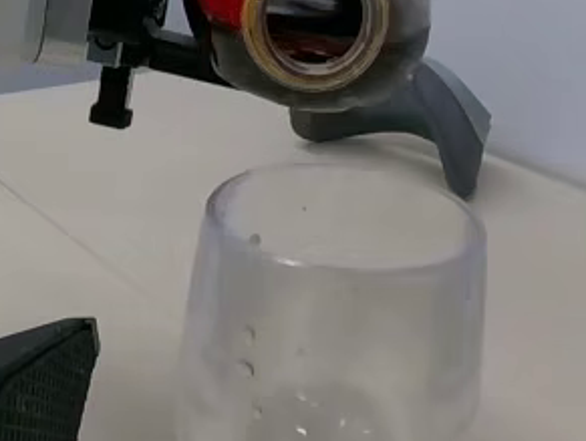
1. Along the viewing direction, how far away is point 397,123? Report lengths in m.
roughly 0.628 metres
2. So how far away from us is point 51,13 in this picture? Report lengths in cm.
roughly 18.8 centimetres
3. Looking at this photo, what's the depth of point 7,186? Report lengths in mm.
roughly 555 millimetres
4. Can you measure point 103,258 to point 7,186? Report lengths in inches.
roughly 4.9 inches
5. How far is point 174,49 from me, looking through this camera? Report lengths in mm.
roughly 212 millimetres
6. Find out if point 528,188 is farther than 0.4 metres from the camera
yes
